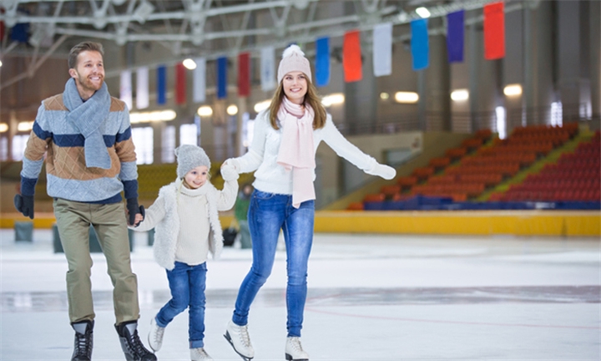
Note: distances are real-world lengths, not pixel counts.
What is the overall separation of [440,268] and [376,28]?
35.1ft

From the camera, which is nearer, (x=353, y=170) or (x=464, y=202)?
(x=464, y=202)

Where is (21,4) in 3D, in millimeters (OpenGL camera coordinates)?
(-9630, 6060, -30672)

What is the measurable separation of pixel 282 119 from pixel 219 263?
7.80 metres

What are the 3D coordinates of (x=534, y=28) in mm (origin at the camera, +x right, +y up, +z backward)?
(7989, 5169, -30344)

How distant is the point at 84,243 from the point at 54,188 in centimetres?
31

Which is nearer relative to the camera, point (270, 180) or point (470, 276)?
point (270, 180)

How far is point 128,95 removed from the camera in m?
30.1

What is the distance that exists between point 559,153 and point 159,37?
1348 centimetres

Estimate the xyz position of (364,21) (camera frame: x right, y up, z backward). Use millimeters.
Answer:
(1880, 4683, -26188)

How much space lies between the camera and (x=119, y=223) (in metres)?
4.47

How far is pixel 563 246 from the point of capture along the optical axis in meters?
16.5

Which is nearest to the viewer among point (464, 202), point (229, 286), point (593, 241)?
point (229, 286)

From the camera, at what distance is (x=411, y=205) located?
82.2 feet

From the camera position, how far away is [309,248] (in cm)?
460

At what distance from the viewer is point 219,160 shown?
39.6 metres

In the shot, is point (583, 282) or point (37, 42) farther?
point (37, 42)

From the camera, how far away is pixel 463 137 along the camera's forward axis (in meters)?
32.0

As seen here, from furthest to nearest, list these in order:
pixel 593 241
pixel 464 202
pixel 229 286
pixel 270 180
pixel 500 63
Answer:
pixel 500 63 → pixel 464 202 → pixel 593 241 → pixel 229 286 → pixel 270 180

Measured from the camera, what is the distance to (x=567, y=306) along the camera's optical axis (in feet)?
22.8

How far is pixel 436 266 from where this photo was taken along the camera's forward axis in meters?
11.5

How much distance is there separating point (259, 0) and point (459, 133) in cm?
940

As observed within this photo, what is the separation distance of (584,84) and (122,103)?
2931cm
